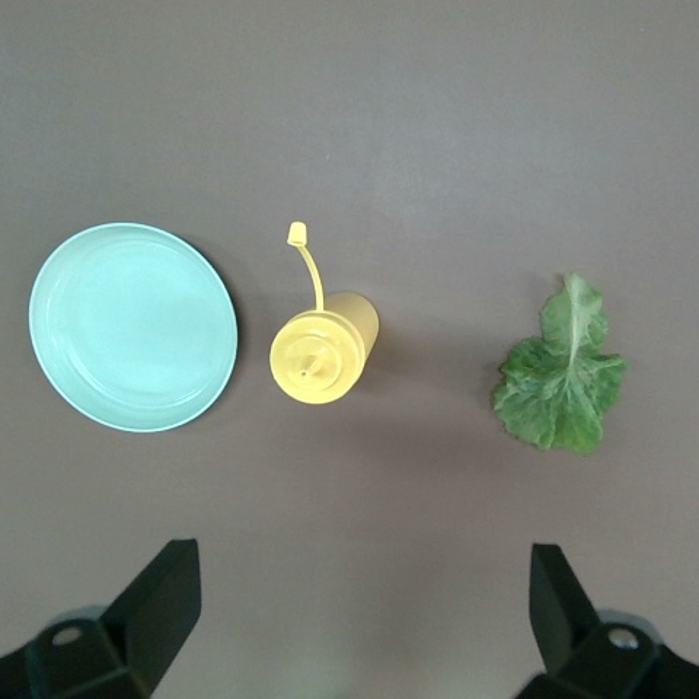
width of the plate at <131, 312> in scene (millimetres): 196
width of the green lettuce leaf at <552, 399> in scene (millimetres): 106
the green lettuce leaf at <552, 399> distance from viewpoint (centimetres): 53.6
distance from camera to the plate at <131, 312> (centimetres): 54.0
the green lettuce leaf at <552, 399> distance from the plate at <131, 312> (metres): 0.412
